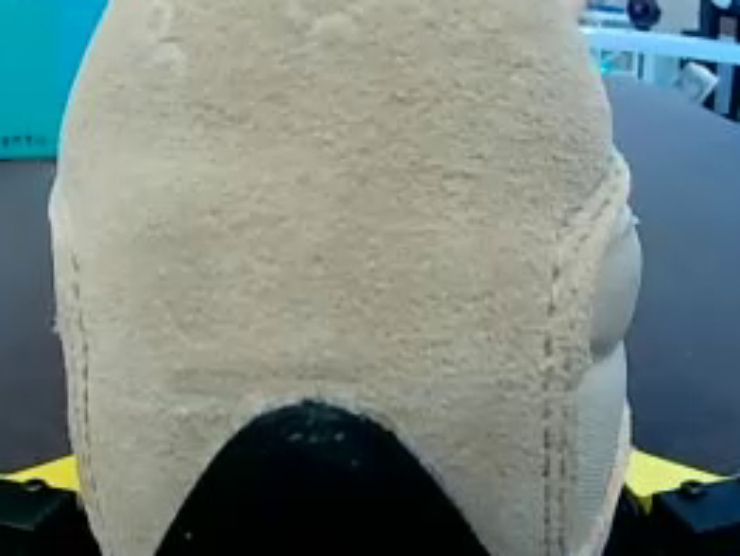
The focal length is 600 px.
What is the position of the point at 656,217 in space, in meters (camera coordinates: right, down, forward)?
(0.164, -0.032, 0.315)

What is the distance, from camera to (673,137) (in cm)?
50.6

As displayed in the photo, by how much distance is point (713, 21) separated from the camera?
2485 mm

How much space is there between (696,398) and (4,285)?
282 mm

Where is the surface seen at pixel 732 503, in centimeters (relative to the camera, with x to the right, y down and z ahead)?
(4.9, 3.2, 6.6)

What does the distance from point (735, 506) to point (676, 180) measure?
1.211 feet

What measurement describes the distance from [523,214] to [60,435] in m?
0.15

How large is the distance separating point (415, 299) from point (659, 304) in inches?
8.00

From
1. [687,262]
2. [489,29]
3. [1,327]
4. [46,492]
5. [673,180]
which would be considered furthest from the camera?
[673,180]

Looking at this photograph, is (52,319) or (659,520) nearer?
(659,520)

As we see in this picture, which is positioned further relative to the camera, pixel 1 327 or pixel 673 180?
pixel 673 180

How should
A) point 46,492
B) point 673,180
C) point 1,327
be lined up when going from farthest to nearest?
point 673,180, point 1,327, point 46,492

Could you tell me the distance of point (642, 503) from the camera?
7.8 cm

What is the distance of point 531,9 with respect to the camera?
0.05m

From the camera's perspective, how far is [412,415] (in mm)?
56

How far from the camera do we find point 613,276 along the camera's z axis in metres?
0.06

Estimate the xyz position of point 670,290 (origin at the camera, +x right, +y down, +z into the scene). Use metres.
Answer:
(0.128, 0.008, 0.235)

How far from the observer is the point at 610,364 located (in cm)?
6.3

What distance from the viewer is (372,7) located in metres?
0.05

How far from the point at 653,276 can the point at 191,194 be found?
0.24 meters

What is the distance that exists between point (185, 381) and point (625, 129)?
557 mm

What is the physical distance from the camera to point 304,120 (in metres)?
0.06

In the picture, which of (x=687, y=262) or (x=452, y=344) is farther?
(x=687, y=262)
